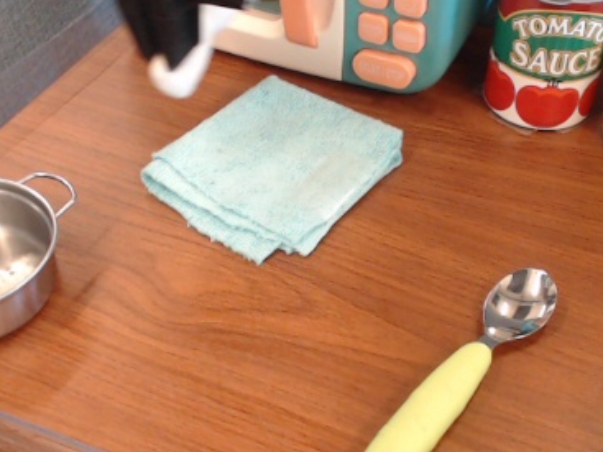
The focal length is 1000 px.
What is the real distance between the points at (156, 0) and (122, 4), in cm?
1.9
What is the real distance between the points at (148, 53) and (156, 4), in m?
0.03
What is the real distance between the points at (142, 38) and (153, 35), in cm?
0.7
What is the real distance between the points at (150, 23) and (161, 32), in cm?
1.1
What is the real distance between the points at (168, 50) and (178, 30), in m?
0.04
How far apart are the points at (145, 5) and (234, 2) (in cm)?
5.1
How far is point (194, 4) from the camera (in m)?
0.47
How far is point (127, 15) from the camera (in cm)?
48.5
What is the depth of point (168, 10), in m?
0.47
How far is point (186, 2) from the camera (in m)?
0.46
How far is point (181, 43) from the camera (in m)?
0.48
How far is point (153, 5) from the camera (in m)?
0.50
